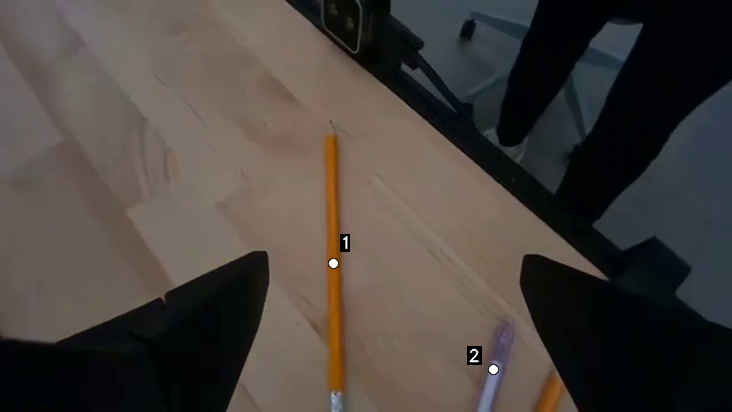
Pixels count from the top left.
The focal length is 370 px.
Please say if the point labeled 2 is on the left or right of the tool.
Right.

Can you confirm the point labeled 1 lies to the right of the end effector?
No.

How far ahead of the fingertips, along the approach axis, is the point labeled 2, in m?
Approx. 0.063 m.

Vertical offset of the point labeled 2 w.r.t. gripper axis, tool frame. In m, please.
Down: 0.095 m.

